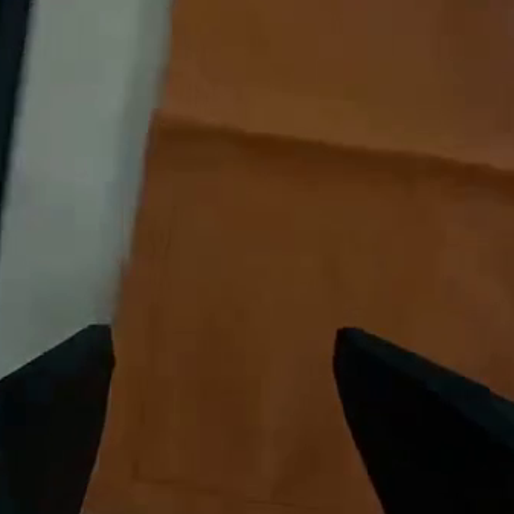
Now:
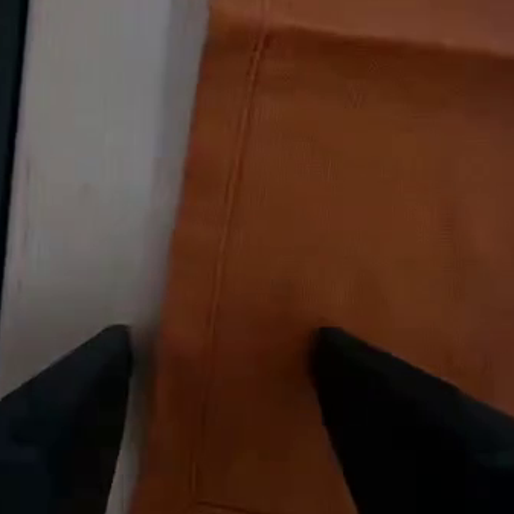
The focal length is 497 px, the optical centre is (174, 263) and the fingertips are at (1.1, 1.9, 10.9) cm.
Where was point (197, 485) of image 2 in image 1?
[136, 470]
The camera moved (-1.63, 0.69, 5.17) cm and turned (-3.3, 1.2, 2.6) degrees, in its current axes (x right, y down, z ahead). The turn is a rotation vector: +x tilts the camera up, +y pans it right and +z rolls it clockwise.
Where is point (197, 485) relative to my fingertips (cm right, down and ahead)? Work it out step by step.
Match in image 1: (136, 470)
Lens distortion: small
With the camera's turn undone = (136, 470) rotated by (3.3, -1.2, -2.6) degrees = (135, 439)
Parallax in x = 135 − 197 = -62 px
Pixels from centre = 135 − 174 = -39 px
Depth = (focal length × move right − pixels from centre × move ahead) / parallax = (497 × (-1.63) − (-39) × 5.17) / (-62) = (-810.11 − (-201.63)) / (-62) = -608.48 / (-62) = 9.8 cm
Right of the camera = (x − centre x) × depth / focal length = (197 − 174) × 9.8 / 497 = 0.5 cm
Down from the camera = (y − centre y) × depth / focal length = (485 − 263) × 9.8 / 497 = 4.4 cm
Offset = (right, down, depth) − fingertips = (0.5, 4.4, 9.8) − (1.1, 1.9, 10.9) = (-0.6, 2.5, -1.1) cm
If I closed now, would that point be between the fingertips? no
